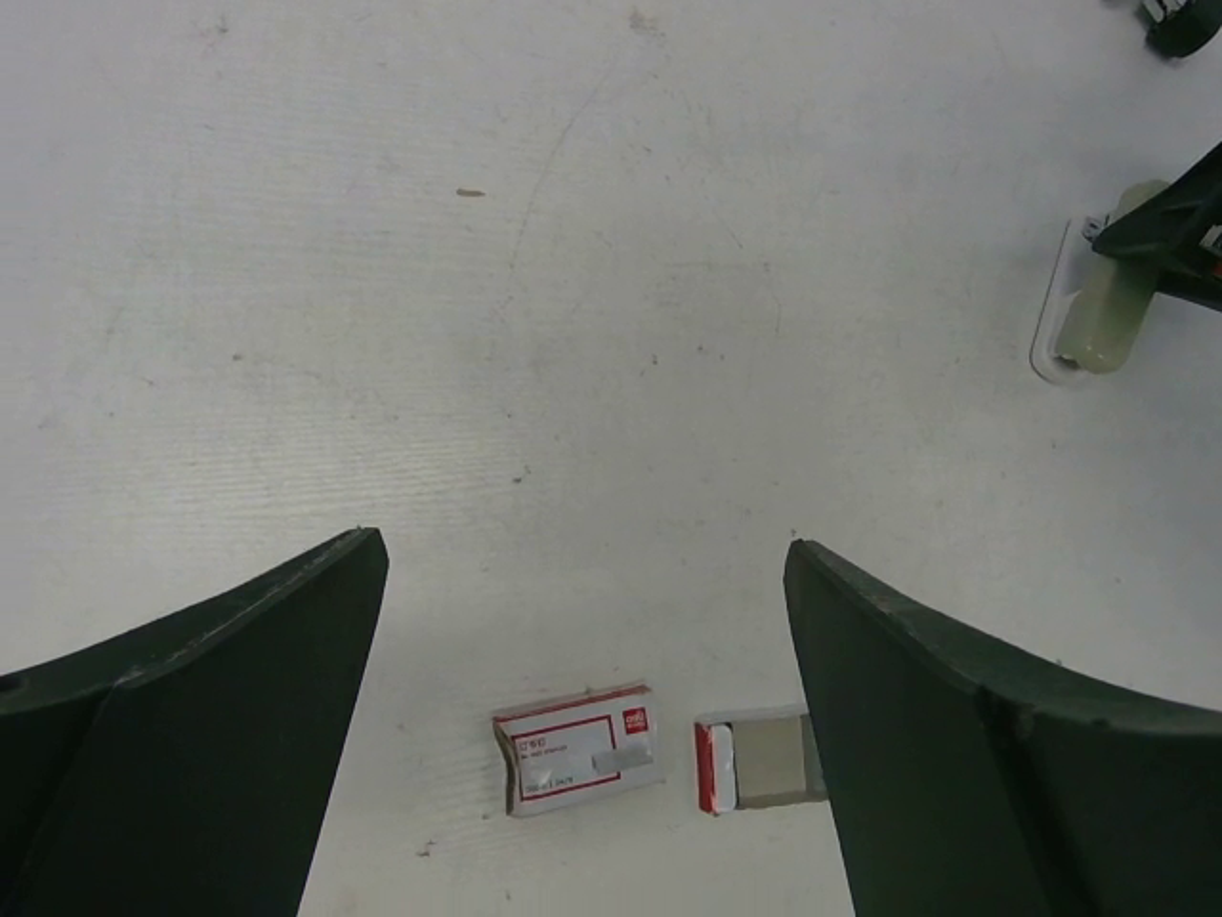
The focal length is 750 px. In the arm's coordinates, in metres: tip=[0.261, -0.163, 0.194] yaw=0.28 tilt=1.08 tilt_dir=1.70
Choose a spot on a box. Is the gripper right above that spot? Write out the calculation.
Box: pixel (575, 749)
Going straight down, the gripper lands at: (488, 575)
Gap right in the picture ≈ 0.037 m
Gap up in the picture ≈ -0.070 m
Picture right, in the arm's axes = (cos(yaw), sin(yaw)) = (cos(0.28), sin(0.28)) = (0.961, 0.276)
Picture up, in the arm's axes = (-sin(yaw), cos(yaw)) = (-0.276, 0.961)
Move = gap right * picture right + gap up * picture up = 0.037 * (0.961, 0.276) + (-0.070) * (-0.276, 0.961) = (0.055, -0.057) m
Goal = tip + move = (0.261, -0.163) + (0.055, -0.057) = (0.316, -0.220) m
Length of the move = sqrt(0.055^2 + (-0.057)^2) = 0.079 m
Lined up (within 0.02 m)? 0.079 >= 0.02, so no
